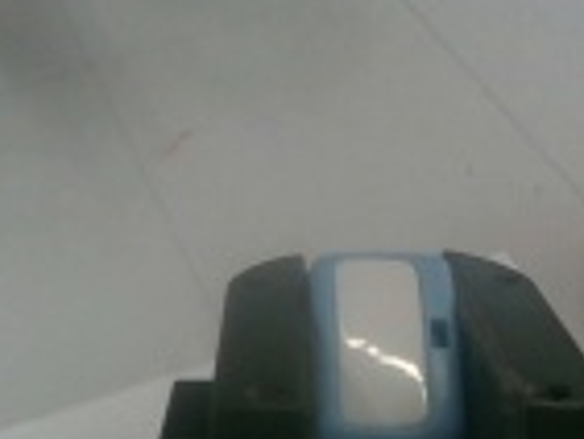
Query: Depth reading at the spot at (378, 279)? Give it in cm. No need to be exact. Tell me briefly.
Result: It's about 8cm away.
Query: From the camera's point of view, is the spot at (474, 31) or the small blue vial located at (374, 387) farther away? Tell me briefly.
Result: That's the spot at (474, 31).
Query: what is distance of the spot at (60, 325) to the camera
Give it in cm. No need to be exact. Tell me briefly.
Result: Approximately 20cm.
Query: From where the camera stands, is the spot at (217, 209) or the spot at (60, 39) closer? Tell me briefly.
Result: I'd say the spot at (217, 209).
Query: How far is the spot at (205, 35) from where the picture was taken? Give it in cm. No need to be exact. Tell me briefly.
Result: It's about 26cm away.
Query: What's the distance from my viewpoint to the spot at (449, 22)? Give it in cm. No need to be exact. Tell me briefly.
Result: It's 26cm away.
